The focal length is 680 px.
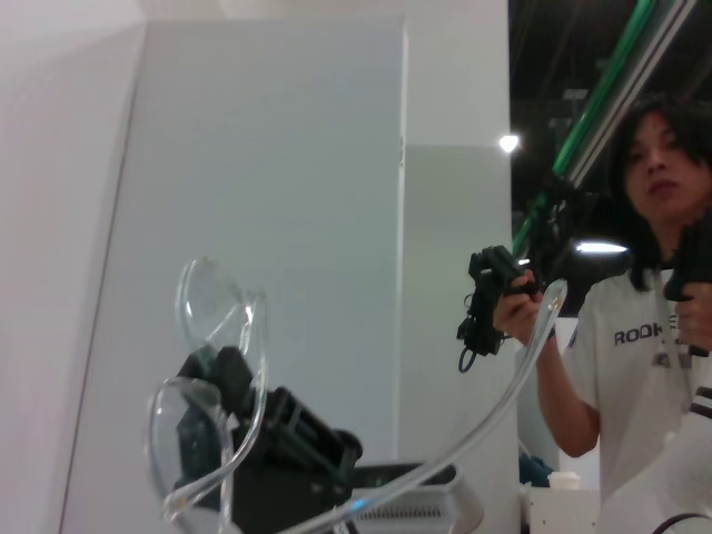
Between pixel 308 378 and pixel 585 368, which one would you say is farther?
pixel 585 368

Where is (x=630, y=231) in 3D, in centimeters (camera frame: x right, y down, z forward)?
(48.3, -6.7, 117.3)

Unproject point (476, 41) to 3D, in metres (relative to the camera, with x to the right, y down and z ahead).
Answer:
(0.411, -0.736, 2.189)

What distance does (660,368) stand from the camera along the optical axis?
1053 millimetres

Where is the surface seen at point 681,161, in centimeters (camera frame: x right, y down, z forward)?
(51.3, -16.8, 105.5)

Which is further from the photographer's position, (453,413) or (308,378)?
(453,413)

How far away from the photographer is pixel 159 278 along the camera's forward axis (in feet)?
2.951

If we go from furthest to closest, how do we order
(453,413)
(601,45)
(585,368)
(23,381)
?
(601,45) → (453,413) → (585,368) → (23,381)

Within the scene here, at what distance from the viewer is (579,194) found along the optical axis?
1.412 m

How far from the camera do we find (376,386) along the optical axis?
0.832m

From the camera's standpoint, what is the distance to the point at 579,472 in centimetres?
189.4

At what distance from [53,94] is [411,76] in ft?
5.064

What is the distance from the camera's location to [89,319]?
87.5cm

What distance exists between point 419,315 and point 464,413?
0.966ft

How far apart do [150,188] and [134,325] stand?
7.76 inches

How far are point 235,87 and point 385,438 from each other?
54.2 cm

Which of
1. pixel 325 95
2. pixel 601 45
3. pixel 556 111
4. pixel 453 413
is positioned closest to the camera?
pixel 325 95

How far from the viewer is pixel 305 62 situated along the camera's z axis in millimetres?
992

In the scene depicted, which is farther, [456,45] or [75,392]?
[456,45]

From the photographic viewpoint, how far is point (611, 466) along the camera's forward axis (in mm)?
1089

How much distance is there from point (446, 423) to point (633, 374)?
2.569 ft

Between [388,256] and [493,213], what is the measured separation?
1184 millimetres

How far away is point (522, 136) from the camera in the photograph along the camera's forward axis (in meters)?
5.422
